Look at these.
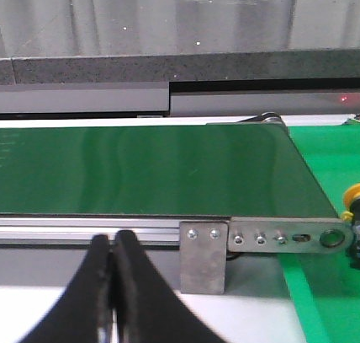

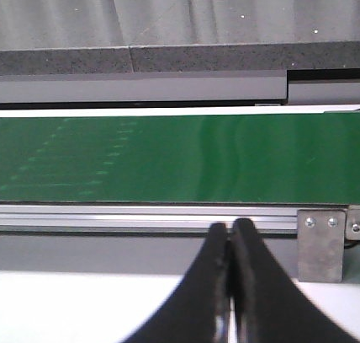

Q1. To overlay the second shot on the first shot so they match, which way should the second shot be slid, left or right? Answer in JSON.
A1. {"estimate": "left"}

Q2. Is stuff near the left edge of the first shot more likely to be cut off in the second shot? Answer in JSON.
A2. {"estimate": "no"}

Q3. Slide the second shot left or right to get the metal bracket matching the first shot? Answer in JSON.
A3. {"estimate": "left"}

